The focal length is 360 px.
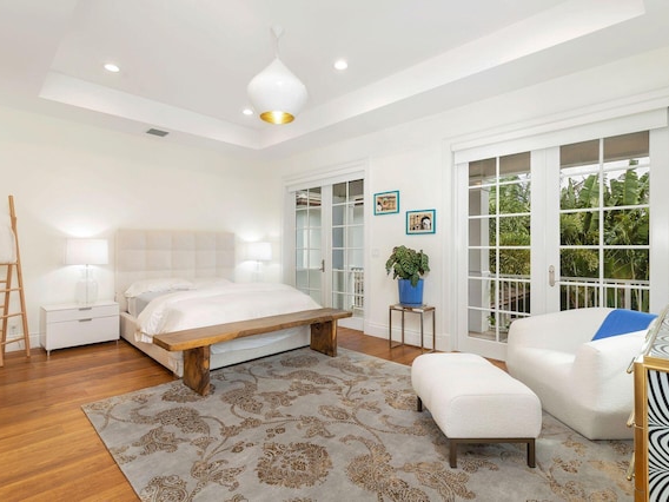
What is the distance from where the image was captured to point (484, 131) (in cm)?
366

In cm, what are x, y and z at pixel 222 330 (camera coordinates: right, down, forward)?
(-92, 65, 293)

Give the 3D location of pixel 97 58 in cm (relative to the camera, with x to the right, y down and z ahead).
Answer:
(-222, -180, 334)

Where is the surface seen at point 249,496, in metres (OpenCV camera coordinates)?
(-0.39, 1.12, 1.65)

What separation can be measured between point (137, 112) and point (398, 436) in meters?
4.38

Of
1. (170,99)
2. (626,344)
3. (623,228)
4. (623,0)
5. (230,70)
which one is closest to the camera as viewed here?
(626,344)

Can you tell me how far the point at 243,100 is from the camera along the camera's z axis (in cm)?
438

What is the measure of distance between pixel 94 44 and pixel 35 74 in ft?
2.08

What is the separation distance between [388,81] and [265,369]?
314cm

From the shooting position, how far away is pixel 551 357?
248 centimetres

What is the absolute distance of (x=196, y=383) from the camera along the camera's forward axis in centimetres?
279

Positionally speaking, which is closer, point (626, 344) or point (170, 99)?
point (626, 344)

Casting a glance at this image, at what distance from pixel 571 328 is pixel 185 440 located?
108 inches

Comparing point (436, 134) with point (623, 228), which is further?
point (436, 134)

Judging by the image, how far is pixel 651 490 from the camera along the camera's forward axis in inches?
38.5

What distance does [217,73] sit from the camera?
12.1 feet

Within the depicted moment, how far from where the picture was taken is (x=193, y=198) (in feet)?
17.6

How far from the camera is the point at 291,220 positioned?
602 cm

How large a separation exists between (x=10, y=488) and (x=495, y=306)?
3819 mm

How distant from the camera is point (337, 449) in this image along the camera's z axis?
2043mm

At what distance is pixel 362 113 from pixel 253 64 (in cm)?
126

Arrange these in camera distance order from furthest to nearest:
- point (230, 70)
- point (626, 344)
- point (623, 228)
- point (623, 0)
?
point (230, 70), point (623, 228), point (623, 0), point (626, 344)

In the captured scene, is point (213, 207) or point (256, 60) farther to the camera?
point (213, 207)
